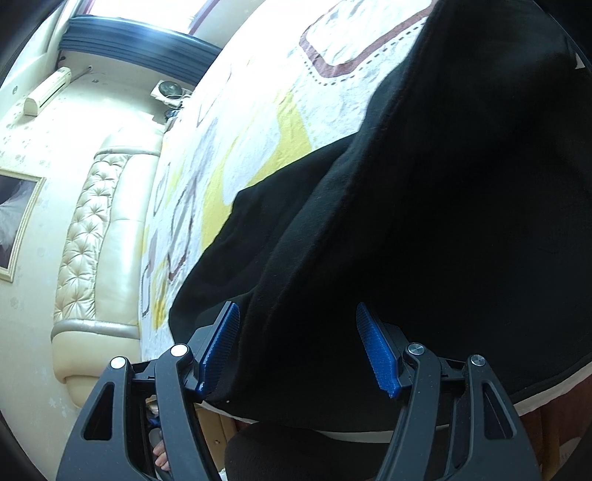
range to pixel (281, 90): 9.4 inches.
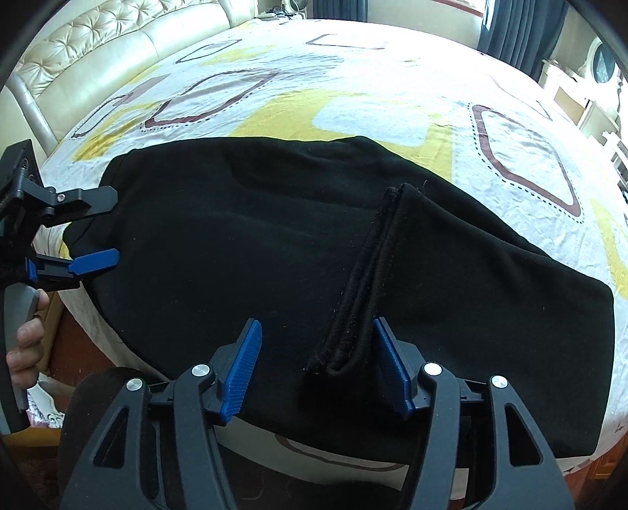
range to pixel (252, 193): 7.0 inches.
